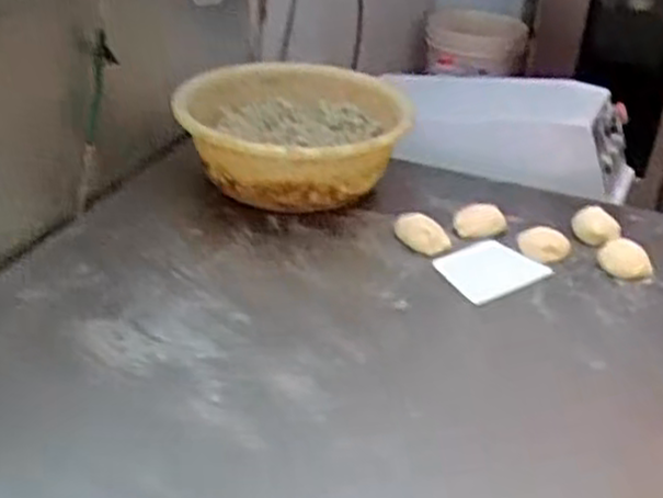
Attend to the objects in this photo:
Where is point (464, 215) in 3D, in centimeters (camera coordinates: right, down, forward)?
(17.9, -4.5, 115.5)

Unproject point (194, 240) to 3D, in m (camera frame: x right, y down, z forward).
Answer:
(-0.178, -0.011, 1.112)

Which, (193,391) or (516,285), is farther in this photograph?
(516,285)

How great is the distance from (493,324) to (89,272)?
0.474 meters

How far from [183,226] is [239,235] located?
73 mm

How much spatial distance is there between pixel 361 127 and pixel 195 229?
0.315 metres

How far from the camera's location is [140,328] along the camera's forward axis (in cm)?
93.3

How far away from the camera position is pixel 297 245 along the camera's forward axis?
1100 millimetres

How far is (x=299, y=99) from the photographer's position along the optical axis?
1.359 metres

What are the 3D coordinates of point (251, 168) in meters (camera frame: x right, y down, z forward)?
(-0.105, -0.106, 1.119)

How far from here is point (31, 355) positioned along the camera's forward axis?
0.861 m

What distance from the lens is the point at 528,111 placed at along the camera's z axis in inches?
56.42

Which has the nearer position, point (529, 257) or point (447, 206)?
point (529, 257)

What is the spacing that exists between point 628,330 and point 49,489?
631 millimetres

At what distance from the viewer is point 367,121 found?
4.131ft

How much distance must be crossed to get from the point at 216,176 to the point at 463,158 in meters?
0.400

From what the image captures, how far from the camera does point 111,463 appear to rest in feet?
2.432

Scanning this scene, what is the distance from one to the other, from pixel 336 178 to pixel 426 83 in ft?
1.651

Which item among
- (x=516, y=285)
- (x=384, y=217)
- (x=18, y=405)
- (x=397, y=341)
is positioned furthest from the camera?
(x=384, y=217)

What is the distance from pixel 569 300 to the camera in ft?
3.345

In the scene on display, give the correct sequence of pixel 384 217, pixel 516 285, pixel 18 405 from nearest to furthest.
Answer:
pixel 18 405, pixel 516 285, pixel 384 217

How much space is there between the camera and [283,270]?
3.411ft

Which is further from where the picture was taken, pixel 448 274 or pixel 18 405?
pixel 448 274
